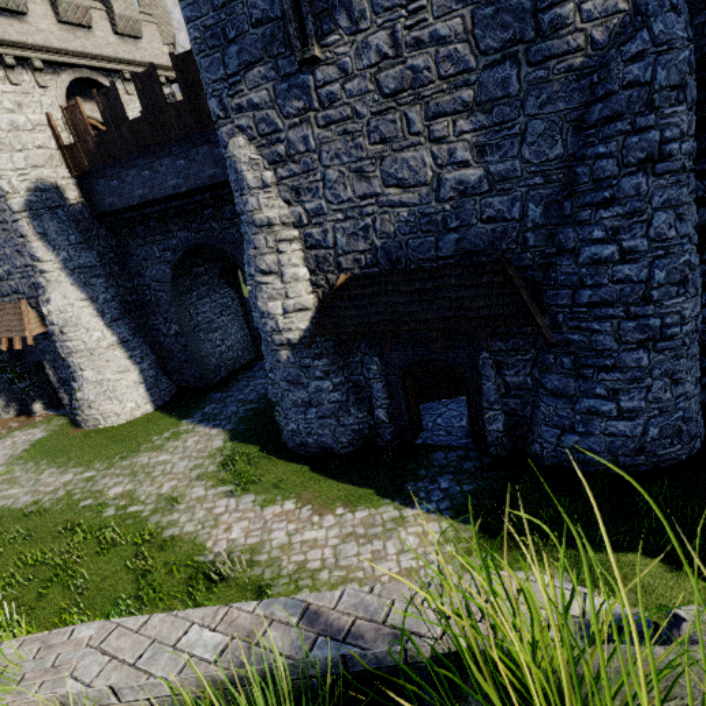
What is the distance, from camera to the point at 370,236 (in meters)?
11.2

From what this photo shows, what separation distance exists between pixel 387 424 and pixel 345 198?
6.44 m

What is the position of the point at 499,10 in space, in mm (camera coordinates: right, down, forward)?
(2703, -6244, 8337)

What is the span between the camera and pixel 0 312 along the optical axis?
19.9 m

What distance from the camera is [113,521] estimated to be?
1269cm

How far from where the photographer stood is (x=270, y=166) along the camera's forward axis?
11629 mm

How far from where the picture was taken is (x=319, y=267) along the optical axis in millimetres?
12185

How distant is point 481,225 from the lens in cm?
990

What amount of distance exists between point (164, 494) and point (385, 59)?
13.0 m

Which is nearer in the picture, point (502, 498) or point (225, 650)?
point (225, 650)

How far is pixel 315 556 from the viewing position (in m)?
9.71

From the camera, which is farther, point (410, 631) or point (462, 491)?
point (462, 491)

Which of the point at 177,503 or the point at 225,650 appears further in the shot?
the point at 177,503

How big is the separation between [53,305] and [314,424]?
1250 centimetres

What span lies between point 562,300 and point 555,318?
451mm

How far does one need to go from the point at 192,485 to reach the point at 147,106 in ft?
42.0

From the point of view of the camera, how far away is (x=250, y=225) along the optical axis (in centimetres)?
1233

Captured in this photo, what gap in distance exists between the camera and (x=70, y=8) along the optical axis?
18.0 m

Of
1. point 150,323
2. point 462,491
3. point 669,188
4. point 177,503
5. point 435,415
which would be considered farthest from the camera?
point 150,323

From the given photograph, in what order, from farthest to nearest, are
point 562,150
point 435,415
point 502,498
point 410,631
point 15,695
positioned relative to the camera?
1. point 435,415
2. point 502,498
3. point 562,150
4. point 15,695
5. point 410,631

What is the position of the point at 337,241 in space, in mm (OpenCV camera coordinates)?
(-386, -2864, 11635)

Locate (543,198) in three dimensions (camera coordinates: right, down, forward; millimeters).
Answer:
(3961, -3179, 9160)

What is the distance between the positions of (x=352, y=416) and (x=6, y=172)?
50.9 feet
